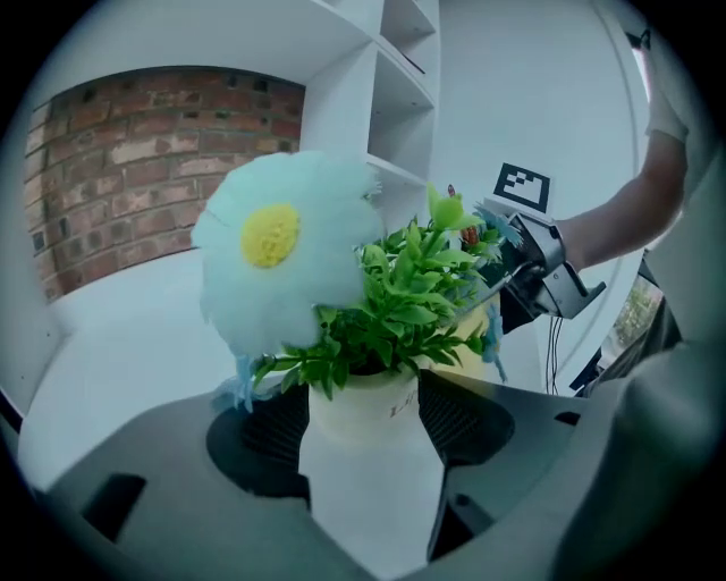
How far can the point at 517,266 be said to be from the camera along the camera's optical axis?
0.125 metres

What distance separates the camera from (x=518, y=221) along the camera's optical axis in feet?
0.380

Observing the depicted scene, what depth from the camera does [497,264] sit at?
0.131m

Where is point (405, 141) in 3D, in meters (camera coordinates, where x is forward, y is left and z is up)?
(0.429, -0.129, 0.459)

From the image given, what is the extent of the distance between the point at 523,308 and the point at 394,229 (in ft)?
1.562

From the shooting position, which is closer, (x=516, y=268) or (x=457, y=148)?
(x=516, y=268)

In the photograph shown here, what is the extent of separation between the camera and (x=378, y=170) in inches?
12.54

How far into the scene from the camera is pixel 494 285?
0.130 meters

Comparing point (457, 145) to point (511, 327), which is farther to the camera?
point (457, 145)

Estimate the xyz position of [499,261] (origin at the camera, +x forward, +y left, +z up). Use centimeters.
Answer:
(12.9, -12.1, 2.4)

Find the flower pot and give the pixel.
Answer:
(365, 393)

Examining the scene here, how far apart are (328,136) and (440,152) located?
1.038 ft

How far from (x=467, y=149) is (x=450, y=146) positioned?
0.160ft

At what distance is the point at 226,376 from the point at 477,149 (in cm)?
67.1

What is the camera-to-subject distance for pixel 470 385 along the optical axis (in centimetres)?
6.2

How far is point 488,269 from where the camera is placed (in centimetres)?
13.4

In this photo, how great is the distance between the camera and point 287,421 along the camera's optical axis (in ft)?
0.207
